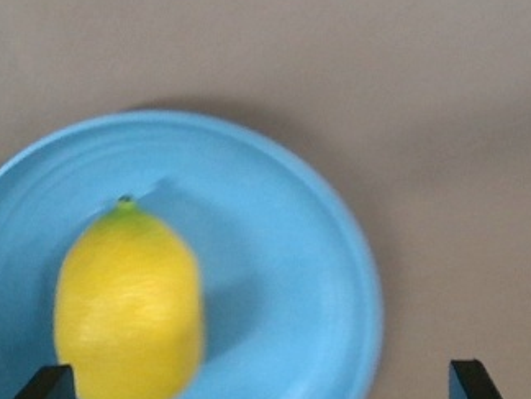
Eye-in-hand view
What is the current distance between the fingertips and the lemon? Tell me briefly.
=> Around 10.1 cm, I'd say.
